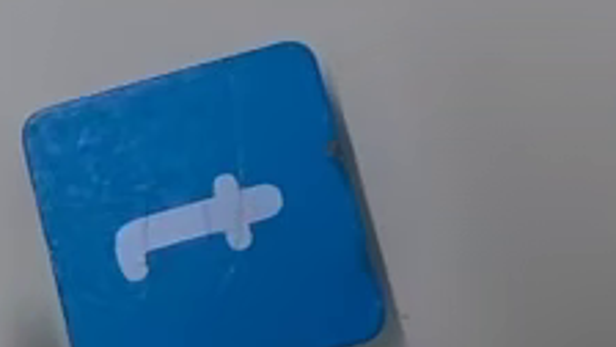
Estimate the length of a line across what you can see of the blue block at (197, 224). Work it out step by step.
True size ~ 3.2 cm
Endpoints: (52, 263), (350, 185)
Apparent size = sqrt((350 - 52)**2 + (263 - 185)**2) = 308 px
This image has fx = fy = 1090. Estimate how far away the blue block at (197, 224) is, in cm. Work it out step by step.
Depth = focal length * true size / apparent size = 1090 * 3.2 / 308 = 11.3 cm
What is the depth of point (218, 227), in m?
0.112
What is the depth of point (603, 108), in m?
0.127
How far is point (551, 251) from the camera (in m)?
0.124
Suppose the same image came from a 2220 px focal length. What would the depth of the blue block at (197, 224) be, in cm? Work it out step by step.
Depth = focal length * true size / apparent size = 2220 * 3.2 / 308 = 23.1 cm
